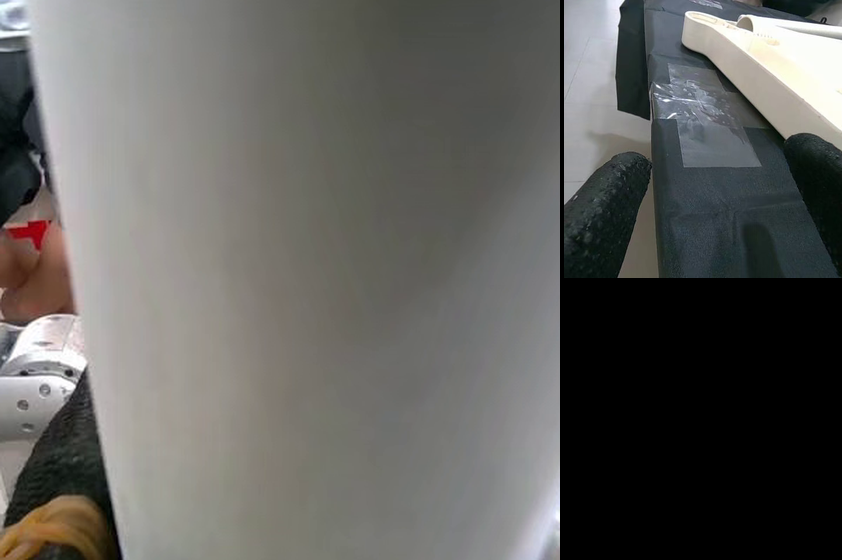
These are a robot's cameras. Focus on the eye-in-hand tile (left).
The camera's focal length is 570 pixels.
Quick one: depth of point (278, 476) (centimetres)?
It's roughly 5.8cm from the lens.
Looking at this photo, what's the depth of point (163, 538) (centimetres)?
That's 6.5cm.
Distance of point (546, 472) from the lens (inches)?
Looks like 2.5in.
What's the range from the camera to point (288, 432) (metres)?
Depth: 0.056m.
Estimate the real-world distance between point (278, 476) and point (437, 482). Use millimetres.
Close to 16mm.
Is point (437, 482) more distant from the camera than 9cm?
No
